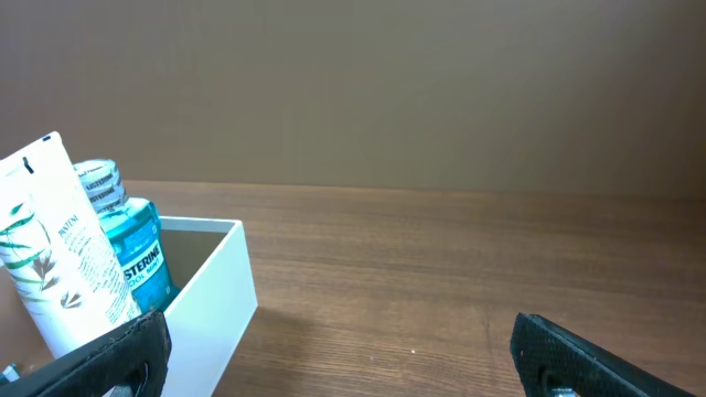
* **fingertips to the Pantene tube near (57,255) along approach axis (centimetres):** 6.9
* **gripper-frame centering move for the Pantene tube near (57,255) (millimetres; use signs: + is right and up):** (-139, -24)
